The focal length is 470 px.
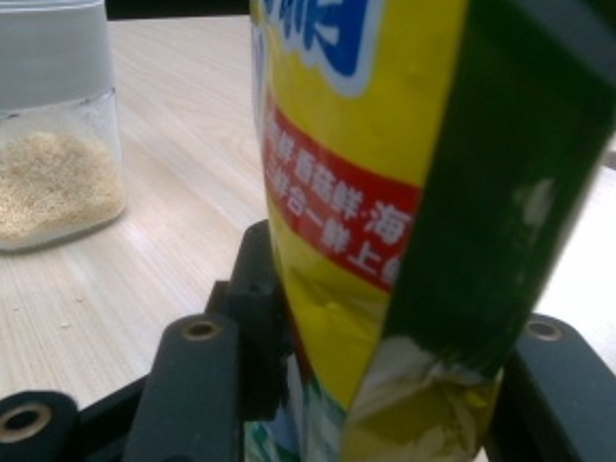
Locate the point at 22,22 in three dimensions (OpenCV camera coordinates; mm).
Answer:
(-99, -72, 156)

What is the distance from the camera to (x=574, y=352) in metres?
0.07

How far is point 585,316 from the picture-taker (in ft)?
0.69

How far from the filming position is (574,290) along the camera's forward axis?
8.90 inches

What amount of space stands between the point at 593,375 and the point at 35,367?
0.17 meters

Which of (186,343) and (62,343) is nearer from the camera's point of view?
(186,343)

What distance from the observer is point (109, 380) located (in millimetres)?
156

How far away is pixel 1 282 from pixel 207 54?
15.10 inches

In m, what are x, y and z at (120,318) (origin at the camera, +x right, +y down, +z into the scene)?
(-0.073, 0.034, 0.180)

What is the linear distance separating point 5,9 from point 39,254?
4.01 inches

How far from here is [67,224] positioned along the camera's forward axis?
8.20 inches

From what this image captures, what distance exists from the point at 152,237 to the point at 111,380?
84 mm

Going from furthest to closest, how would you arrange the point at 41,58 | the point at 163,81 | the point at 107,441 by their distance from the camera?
the point at 163,81 > the point at 41,58 > the point at 107,441

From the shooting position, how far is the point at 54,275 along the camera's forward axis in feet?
0.64

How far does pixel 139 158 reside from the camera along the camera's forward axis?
0.952 feet

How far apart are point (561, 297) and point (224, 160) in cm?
20.7

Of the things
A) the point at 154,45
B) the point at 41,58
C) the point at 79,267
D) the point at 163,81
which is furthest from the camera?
the point at 154,45

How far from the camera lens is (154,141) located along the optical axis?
12.34 inches

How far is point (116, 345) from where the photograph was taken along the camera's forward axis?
0.552ft

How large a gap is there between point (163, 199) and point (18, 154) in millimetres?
78

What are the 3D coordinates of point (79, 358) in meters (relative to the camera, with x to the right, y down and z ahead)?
(-0.080, 0.045, 0.162)

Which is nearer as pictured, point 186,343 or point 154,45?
point 186,343

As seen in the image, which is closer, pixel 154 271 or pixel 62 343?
pixel 62 343
